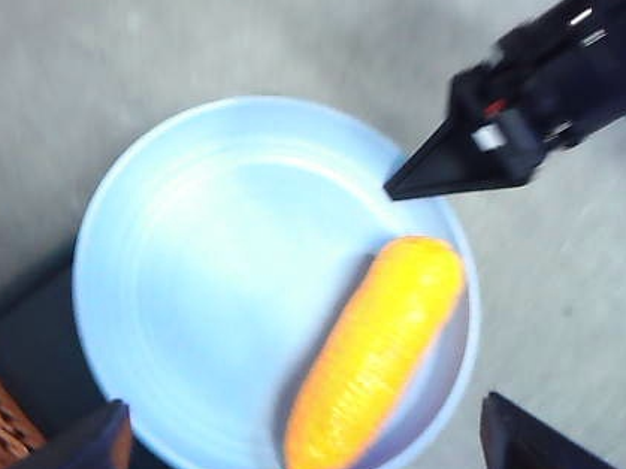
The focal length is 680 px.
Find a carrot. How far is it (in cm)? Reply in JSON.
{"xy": [392, 318], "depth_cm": 35.6}
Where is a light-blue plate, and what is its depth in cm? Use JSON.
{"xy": [239, 221], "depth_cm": 42.9}
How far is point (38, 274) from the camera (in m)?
0.424
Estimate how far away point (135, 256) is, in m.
0.408
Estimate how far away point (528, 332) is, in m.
0.448
